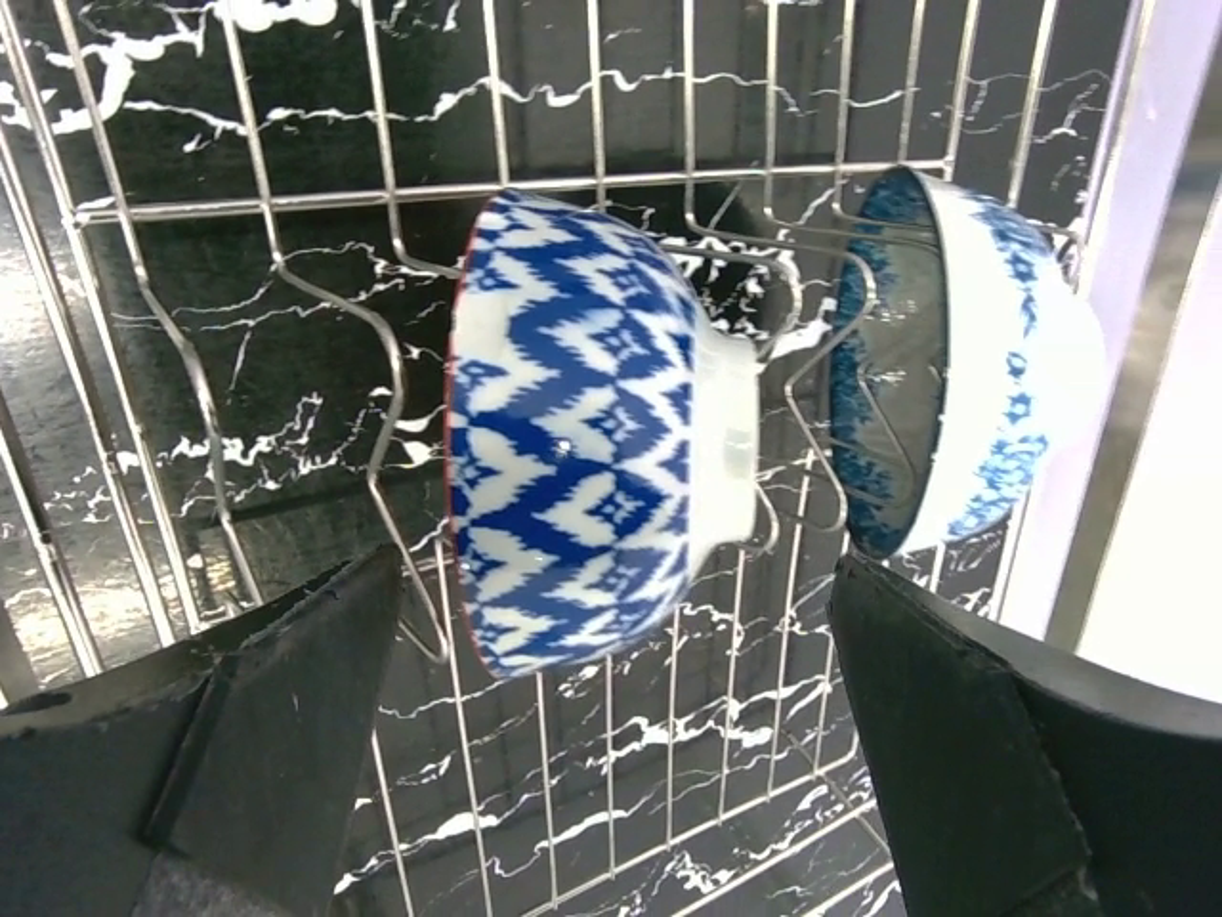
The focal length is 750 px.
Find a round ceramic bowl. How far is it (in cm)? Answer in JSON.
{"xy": [604, 411], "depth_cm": 13.6}
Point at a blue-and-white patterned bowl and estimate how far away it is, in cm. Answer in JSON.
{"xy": [978, 352], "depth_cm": 17.4}
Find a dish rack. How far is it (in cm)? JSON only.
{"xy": [167, 568], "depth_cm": 22.1}
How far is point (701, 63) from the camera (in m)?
0.243
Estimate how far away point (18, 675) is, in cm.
21.2
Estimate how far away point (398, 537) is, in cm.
25.1
